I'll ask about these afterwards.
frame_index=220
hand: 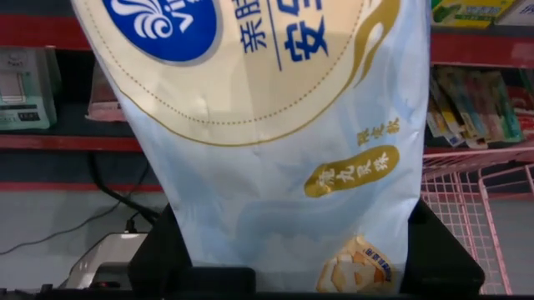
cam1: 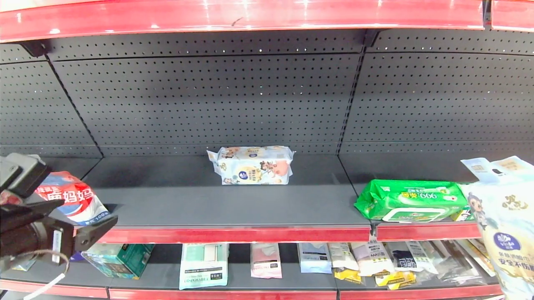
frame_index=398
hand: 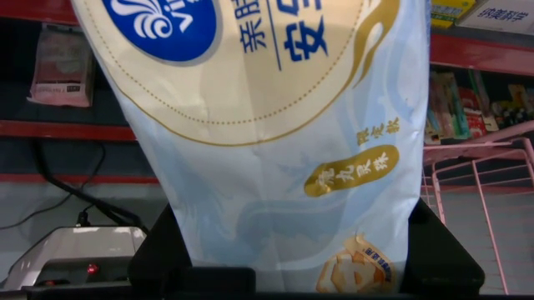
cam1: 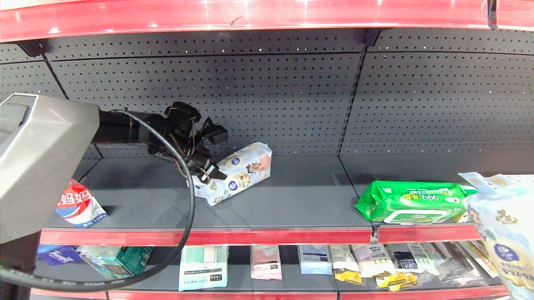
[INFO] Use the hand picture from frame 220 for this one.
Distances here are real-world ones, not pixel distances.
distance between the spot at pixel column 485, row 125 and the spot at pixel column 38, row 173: 1554mm
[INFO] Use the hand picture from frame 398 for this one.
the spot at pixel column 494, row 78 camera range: 914mm
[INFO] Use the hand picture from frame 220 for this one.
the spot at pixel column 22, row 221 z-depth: 1082mm
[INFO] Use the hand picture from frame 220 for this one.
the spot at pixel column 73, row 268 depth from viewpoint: 935mm
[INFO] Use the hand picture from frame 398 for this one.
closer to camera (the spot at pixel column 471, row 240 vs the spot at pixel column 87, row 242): The spot at pixel column 87, row 242
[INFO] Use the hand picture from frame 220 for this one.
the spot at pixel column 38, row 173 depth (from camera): 1077mm
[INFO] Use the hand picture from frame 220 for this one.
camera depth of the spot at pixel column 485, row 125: 746mm
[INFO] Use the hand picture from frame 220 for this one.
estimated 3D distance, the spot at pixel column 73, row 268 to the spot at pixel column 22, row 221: 359mm
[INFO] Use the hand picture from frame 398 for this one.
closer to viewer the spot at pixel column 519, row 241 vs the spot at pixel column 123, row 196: The spot at pixel column 123, row 196
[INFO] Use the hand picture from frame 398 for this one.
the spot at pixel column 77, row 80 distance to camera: 646mm
